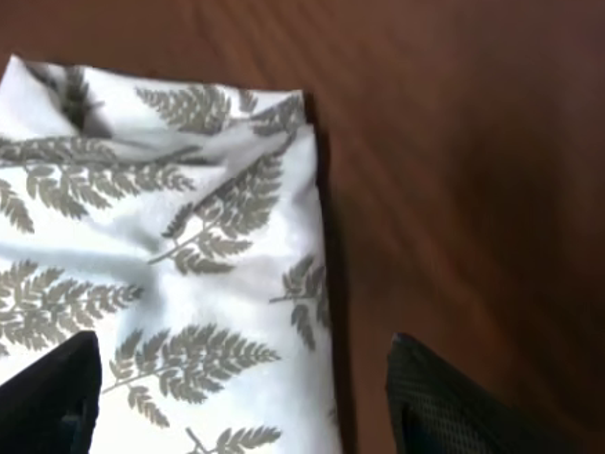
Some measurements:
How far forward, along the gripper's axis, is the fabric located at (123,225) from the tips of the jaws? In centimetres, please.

10.1

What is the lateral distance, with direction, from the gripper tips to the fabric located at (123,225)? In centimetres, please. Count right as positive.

-5.3

